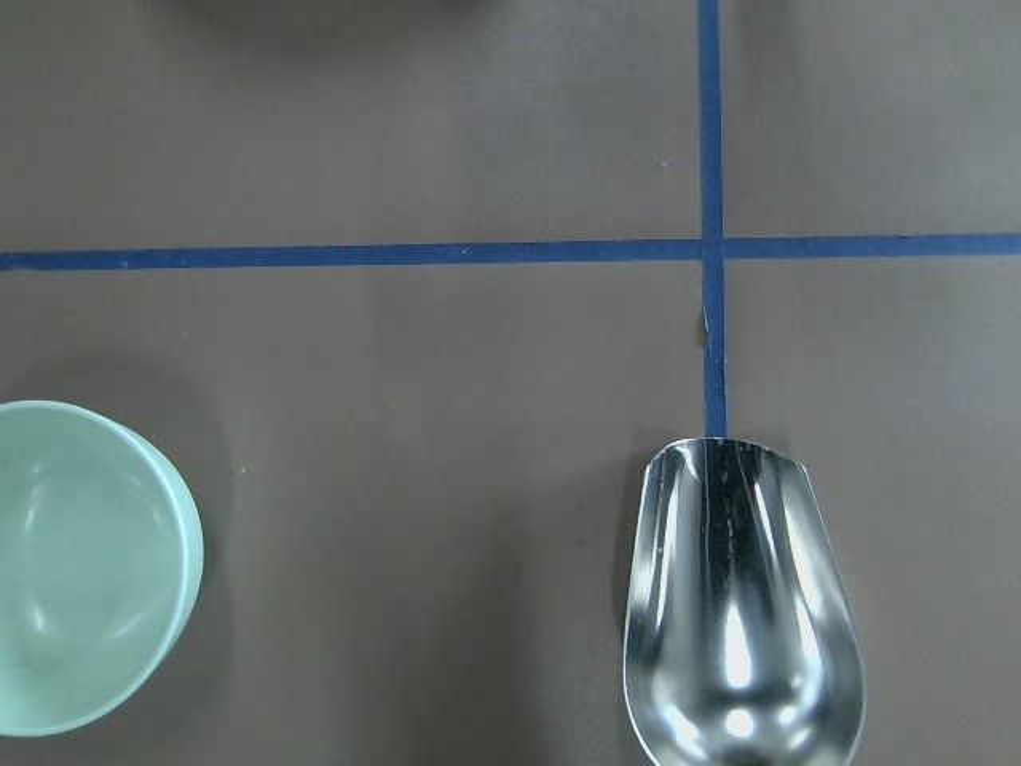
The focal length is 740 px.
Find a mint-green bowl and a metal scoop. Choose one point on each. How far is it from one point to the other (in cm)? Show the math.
Mint-green bowl: pixel (80, 591), depth ≈ 34.8 cm
Metal scoop: pixel (742, 616), depth ≈ 31.5 cm
Difference in the image plane ≈ 30.3 cm
Depth difference = 34.8 − 31.5 = 3.3 cm
Straight-line distance = √(difference in the image plane² + depth difference²) = √(30.3² + 3.3²) = 30.5 cm
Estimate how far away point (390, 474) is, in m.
0.35
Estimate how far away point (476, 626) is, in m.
0.34
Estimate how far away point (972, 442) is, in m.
0.34
